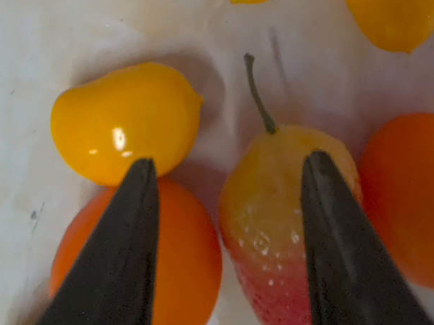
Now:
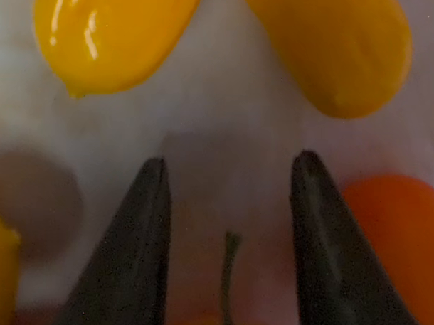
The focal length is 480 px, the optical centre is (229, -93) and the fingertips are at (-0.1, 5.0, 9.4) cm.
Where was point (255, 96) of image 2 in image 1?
[332, 42]
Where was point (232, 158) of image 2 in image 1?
[317, 85]
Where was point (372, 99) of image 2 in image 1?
[411, 38]
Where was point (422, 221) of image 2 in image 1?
out of view
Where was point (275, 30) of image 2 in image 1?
out of view
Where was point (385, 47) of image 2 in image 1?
[421, 2]
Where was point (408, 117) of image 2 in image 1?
out of view
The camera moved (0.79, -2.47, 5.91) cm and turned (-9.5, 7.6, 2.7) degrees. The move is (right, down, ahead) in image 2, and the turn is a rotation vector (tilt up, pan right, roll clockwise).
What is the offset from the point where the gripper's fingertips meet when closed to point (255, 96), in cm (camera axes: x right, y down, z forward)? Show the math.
Same point in image 1: (332, 42)
Lens distortion: small
With the camera's turn undone = (332, 42) rotated by (9.5, -7.6, -2.7) degrees = (269, -46)
Parallax in y = -46 - 96 = -142 px
Pixels from centre = -46 - (-93) = 47 px
Depth = (focal length * move down - pixels from centre * move ahead) / parallax = (480 * (-2.47) - 47 * 5.91) / (-142) = (-1185.6 - 277.77) / (-142) = -1463.37 / (-142) = 10.3 cm
Right of the camera ~ 0.6 cm
Down from the camera ~ 3.8 cm
From the fingertips = (right, down, depth) - fingertips = (0.6, 3.8, 10.3) - (-0.1, 5.0, 9.4) = (0.7, -1.2, 0.9) cm
Is that point where the fingertips would close? maybe
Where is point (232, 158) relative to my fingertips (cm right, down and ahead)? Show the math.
Same point in image 1: (317, 85)
Lens distortion: small
With the camera's turn undone = (317, 85) rotated by (9.5, -7.6, -2.7) degrees = (256, -6)
Parallax in y = -6 - 158 = -164 px
Pixels from centre = -6 - (-93) = 87 px
Depth = (focal length * move down - pixels from centre * move ahead) / parallax = (480 * (-2.47) - 87 * 5.91) / (-164) = (-1185.6 - 514.17) / (-164) = -1699.77 / (-164) = 10.4 cm
Right of the camera ~ 0.1 cm
Down from the camera ~ 5.1 cm
From the fingertips = (right, down, depth) - fingertips = (0.1, 5.1, 10.4) - (-0.1, 5.0, 9.4) = (0.2, 0.1, 1.0) cm
Is that point where the fingertips would close? maybe
